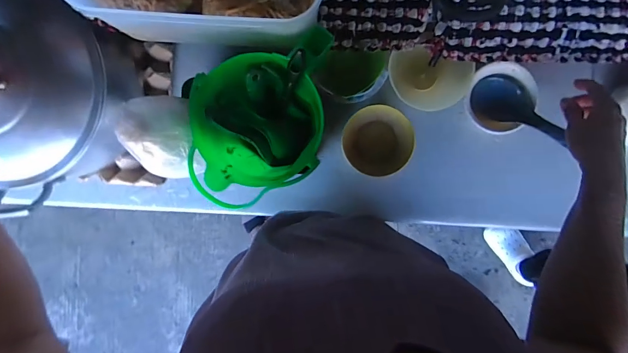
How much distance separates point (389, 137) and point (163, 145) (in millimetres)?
369

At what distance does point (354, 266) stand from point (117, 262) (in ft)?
4.620

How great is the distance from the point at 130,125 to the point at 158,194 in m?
0.304

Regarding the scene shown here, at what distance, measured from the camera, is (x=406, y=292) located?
0.836ft

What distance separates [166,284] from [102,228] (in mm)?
339

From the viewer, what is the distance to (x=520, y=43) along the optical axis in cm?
46.3

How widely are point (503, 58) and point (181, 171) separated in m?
0.457

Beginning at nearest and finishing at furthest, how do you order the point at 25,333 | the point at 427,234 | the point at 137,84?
the point at 25,333 → the point at 137,84 → the point at 427,234

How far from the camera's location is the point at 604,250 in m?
0.396

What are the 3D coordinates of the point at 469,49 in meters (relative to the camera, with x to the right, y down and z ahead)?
(0.210, -0.170, 0.467)

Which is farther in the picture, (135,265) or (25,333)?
(135,265)

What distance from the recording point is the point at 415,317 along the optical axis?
0.236 meters

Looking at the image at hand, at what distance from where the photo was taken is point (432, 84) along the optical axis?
612mm

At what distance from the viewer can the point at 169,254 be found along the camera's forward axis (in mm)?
1381

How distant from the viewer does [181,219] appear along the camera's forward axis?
4.458ft

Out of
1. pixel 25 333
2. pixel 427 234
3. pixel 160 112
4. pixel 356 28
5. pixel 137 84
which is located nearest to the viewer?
pixel 25 333

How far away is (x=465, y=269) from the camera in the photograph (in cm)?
132.3

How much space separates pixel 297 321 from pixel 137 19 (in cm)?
34.9

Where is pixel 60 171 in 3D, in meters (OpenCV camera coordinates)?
(-0.338, -0.007, 0.463)

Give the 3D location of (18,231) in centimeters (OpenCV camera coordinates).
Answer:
(-115.9, 21.5, 135.8)

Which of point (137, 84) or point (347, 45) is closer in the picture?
point (347, 45)

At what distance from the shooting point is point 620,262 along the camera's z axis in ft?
1.279

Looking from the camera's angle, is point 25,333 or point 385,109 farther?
point 385,109
